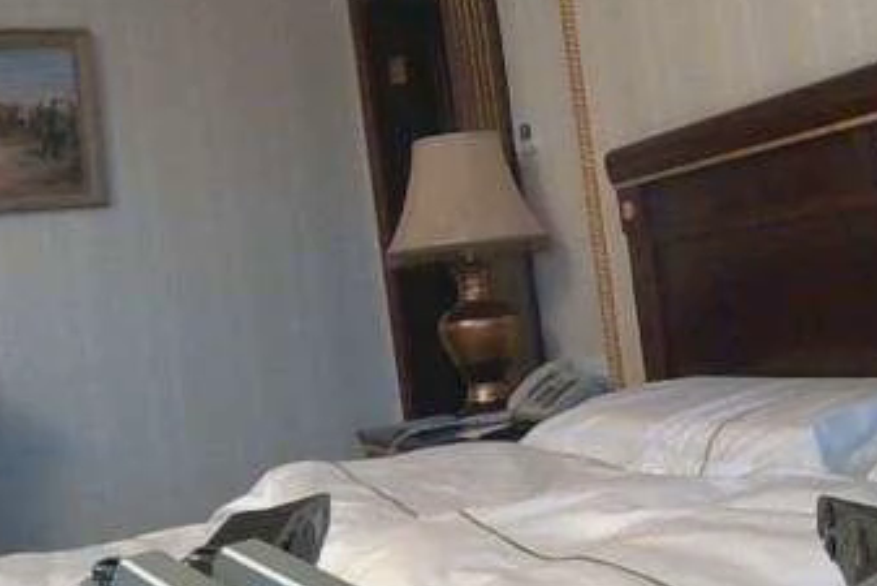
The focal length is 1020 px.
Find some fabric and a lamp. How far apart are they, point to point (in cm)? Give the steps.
Fabric: at (698, 428), depth ≈ 159.5 cm
Lamp: at (467, 209), depth ≈ 255.7 cm
Offset across the image ≈ 58.4 cm
Depth offset = 255.7 - 159.5 = 96.2 cm
Straight-line distance = sqrt(offset across the image^2 + depth offset^2) = sqrt(58.4^2 + 96.2^2) = 112.5 cm
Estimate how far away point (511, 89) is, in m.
2.884
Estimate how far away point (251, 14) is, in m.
3.810
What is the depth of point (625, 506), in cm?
102.5
